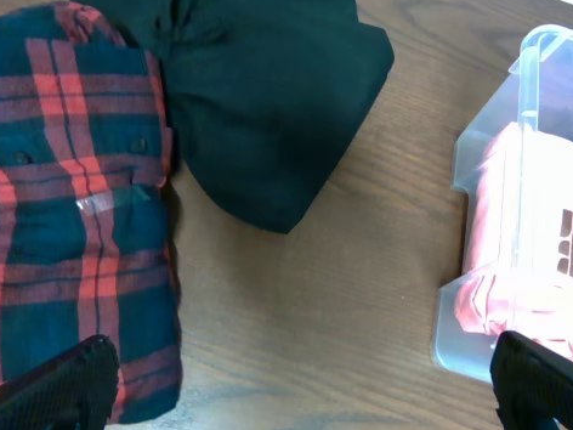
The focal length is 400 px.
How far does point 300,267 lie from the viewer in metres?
0.35

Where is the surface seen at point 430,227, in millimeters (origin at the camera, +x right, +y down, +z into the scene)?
(139, 12, 376)

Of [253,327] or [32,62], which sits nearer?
[32,62]

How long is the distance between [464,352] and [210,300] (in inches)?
8.73

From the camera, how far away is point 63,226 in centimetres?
29.0

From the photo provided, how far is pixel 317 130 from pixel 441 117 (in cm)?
15.9

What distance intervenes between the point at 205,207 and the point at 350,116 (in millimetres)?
155

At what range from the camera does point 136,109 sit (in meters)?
0.30

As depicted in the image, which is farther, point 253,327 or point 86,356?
point 253,327

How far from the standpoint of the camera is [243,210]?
342 millimetres

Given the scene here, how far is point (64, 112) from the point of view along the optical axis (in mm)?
275

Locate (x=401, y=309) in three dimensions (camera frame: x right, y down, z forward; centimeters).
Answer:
(10.2, 8.4, 34.8)

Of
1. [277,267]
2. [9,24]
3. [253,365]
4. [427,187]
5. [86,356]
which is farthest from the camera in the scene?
[427,187]

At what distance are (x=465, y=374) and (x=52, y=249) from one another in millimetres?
348

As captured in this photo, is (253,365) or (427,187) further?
(427,187)

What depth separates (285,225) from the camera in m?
0.34

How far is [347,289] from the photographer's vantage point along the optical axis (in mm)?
347

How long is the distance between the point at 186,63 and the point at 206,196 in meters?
0.11

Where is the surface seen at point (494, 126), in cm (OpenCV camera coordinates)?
(18.6, -7.9, 34.5)

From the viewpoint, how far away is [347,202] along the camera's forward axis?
1.221ft

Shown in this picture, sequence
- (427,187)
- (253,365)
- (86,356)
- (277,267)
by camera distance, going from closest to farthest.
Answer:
(86,356) < (253,365) < (277,267) < (427,187)

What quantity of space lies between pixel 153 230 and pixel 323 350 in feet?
0.55

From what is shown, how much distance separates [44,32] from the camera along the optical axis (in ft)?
0.87
